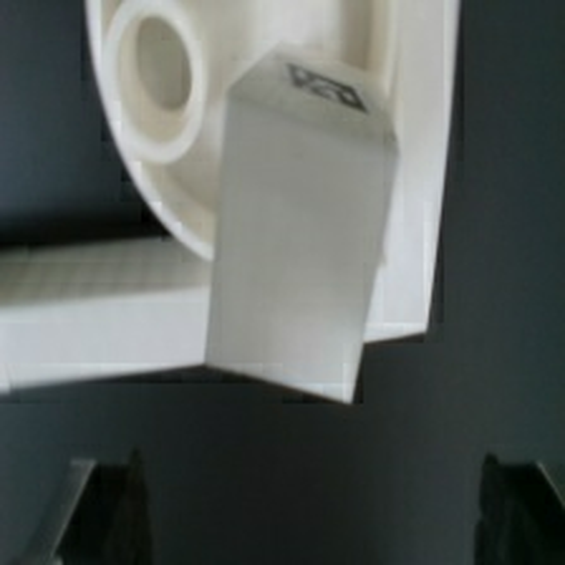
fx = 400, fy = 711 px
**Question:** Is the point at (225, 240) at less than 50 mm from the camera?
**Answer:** No

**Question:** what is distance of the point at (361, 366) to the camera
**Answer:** Approximately 213 mm

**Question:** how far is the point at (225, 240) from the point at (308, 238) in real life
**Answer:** Approximately 17 mm

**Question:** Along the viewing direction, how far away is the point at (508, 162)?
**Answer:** Approximately 190 mm

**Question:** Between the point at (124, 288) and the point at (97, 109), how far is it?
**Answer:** Approximately 43 mm

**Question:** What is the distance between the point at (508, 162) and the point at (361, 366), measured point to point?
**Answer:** Approximately 90 mm

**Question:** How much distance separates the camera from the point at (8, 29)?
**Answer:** Approximately 152 mm

